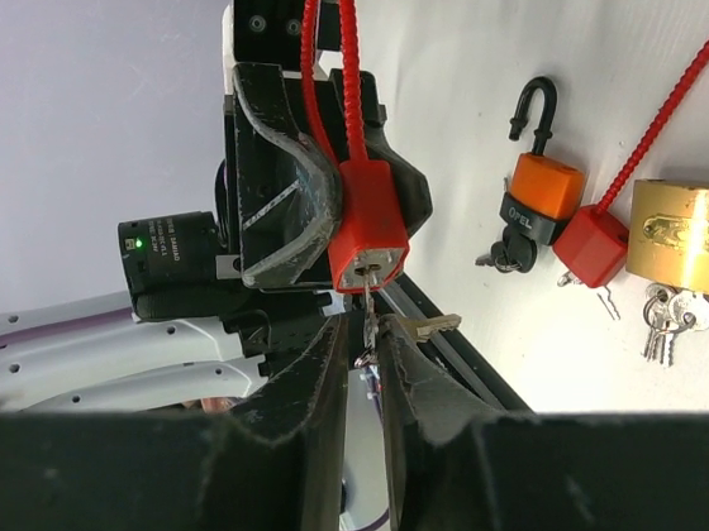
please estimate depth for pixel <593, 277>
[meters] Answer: 0.250 meters
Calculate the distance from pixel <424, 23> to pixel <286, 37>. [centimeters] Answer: 17.9 centimeters
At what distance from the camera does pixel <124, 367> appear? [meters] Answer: 0.338 meters
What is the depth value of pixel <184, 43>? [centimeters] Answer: 59.4 centimeters
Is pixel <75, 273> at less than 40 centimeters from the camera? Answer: no
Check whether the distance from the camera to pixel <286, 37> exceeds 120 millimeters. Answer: yes
